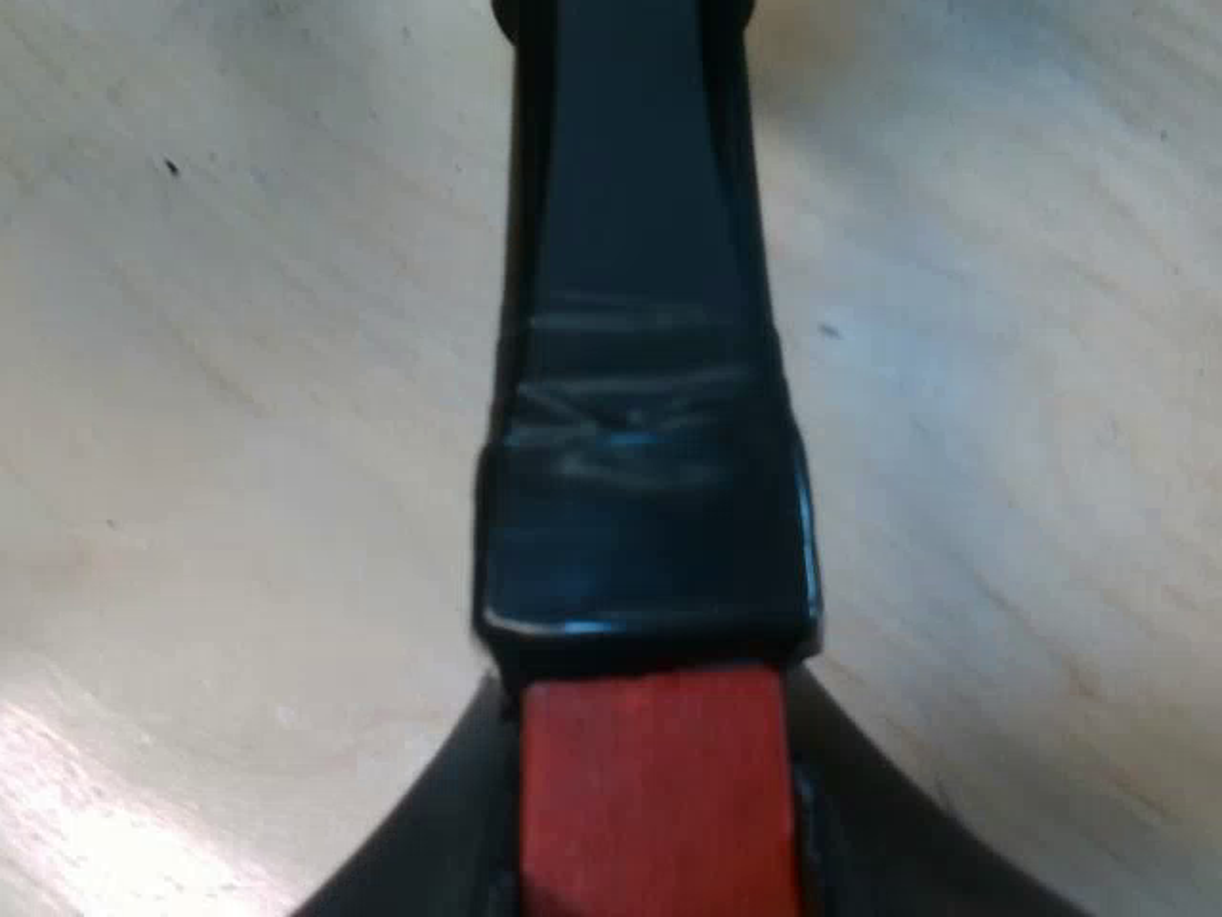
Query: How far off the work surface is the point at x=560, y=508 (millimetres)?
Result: Approximately 114 mm
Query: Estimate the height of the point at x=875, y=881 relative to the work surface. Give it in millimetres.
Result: Approximately 120 mm
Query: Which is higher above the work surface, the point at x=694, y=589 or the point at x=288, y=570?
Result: The point at x=694, y=589
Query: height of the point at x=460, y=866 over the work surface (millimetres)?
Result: Approximately 118 mm
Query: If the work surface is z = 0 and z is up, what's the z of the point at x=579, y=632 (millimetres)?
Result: Approximately 115 mm
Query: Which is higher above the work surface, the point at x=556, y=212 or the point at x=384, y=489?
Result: The point at x=556, y=212
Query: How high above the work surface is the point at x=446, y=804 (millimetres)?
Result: Approximately 112 mm
